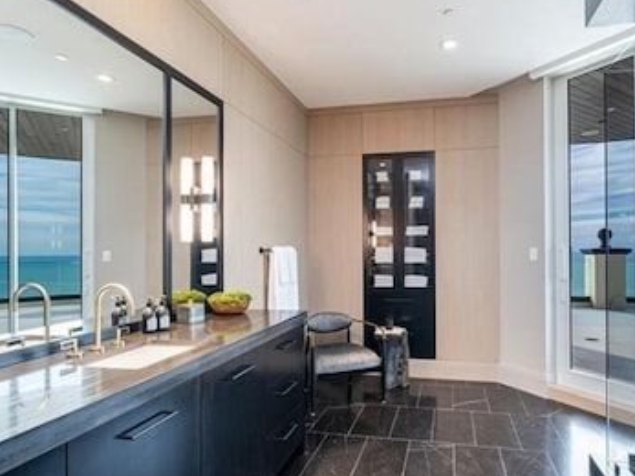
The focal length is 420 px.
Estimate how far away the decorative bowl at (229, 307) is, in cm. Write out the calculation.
Edges: (210, 309), (249, 308)
Real span ~ 23.6 cm
Apparent span = sqrt((249 - 210)**2 + (309 - 308)**2) = 39 px
Distance = focal length * real span / apparent span = 420 * 23.6 / 39 = 254.2 cm
